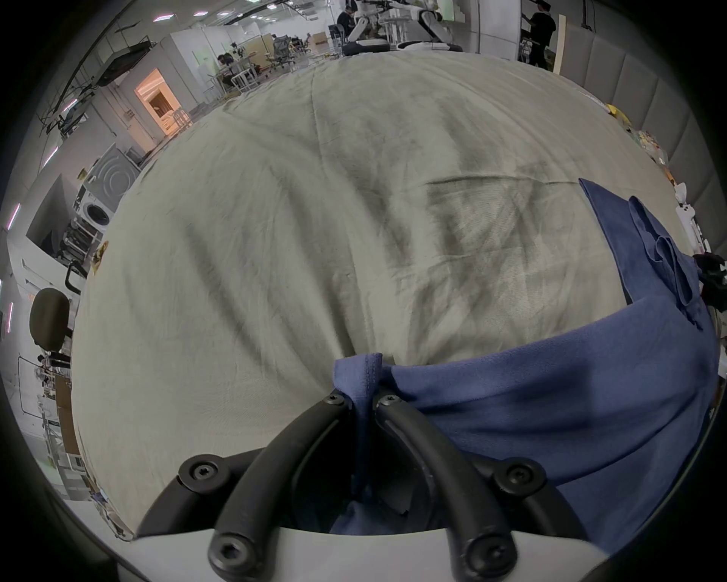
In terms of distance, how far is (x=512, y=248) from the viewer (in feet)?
0.320

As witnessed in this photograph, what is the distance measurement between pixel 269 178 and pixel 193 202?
0.106 metres

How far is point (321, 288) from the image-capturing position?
104 mm

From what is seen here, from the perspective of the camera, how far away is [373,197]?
12.2 cm

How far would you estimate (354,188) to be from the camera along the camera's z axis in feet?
0.416

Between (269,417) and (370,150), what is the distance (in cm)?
18.3

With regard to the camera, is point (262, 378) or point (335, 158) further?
point (335, 158)

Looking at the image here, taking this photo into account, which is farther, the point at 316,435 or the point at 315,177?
the point at 315,177

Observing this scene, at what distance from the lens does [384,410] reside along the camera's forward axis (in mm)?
77

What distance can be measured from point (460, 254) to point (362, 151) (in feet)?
0.362

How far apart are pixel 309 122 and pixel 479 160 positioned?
7.04 inches

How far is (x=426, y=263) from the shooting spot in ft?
0.329

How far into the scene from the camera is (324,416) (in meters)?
0.072

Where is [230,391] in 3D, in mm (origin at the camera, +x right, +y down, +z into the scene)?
(-70, 53, 92)

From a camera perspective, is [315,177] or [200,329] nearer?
[200,329]

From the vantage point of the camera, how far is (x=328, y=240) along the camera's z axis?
11.4cm

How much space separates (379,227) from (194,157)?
0.363m

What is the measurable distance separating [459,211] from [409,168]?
0.159 feet

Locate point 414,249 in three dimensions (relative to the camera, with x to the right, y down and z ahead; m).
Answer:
(0.025, -0.021, 0.104)

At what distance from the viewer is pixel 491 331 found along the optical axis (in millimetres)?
85

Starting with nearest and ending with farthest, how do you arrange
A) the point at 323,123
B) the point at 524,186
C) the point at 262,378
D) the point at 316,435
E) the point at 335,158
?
the point at 316,435 → the point at 262,378 → the point at 524,186 → the point at 335,158 → the point at 323,123

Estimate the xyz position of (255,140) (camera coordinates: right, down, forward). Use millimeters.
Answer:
(-126, -177, 192)

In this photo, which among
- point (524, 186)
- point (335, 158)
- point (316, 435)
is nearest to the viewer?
point (316, 435)
